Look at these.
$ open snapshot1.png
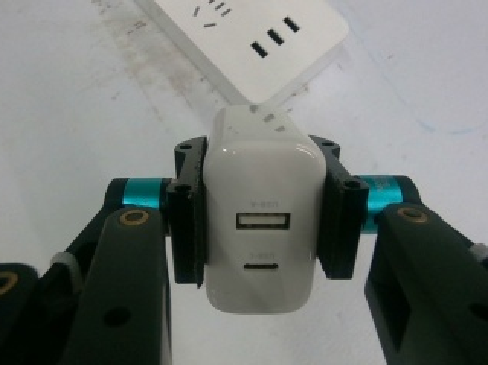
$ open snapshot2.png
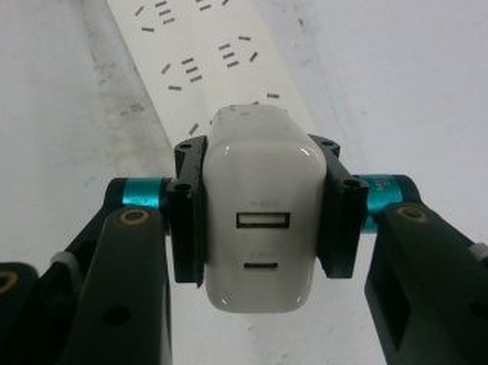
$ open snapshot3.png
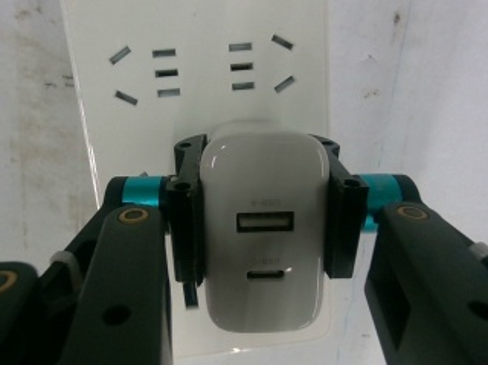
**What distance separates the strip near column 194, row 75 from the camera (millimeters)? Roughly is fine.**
110 mm

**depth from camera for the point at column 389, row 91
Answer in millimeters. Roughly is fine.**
150 mm

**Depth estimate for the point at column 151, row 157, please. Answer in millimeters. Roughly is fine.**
114 mm

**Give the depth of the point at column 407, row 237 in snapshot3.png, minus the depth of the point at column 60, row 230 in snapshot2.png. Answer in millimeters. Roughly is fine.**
-141 mm

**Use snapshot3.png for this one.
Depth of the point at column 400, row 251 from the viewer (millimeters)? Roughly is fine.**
65 mm

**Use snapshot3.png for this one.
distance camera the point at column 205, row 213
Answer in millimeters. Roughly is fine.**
83 mm

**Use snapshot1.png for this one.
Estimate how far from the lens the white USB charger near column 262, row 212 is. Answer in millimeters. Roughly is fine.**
90 mm

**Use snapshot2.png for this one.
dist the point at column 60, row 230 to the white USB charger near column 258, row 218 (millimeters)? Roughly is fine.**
172 mm

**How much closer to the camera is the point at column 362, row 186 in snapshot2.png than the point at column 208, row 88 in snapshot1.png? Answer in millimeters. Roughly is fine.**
153 mm

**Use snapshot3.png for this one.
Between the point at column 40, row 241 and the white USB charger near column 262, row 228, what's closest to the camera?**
the white USB charger near column 262, row 228

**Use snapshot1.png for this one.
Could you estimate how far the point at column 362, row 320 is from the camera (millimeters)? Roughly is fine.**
212 mm

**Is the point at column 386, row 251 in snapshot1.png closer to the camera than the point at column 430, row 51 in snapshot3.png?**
yes

